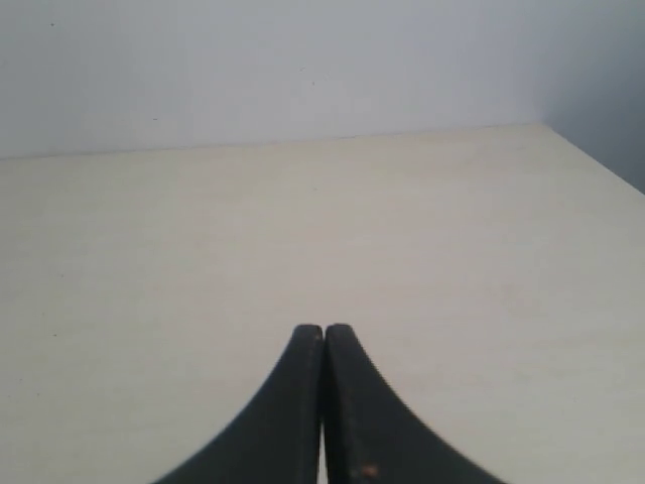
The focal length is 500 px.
Relative to the camera, the surface at (240, 267) sits at a depth of 45.1cm.
Of the surface at (563, 279) and the surface at (241, 90), the one with the larger depth is the surface at (241, 90).
Depth-wise, of the surface at (411, 464) and the surface at (168, 114), the nearer is the surface at (411, 464).
Straight-line distance, the surface at (563, 279) to the surface at (240, 267): 28.3cm.
Of the surface at (614, 337) and the surface at (441, 54), the camera is closer to the surface at (614, 337).
The distance separating the surface at (614, 337) and the surface at (168, 114) is roughly 55.1cm.
The distance from the surface at (241, 90) to the surface at (441, 54) is 26.3cm.
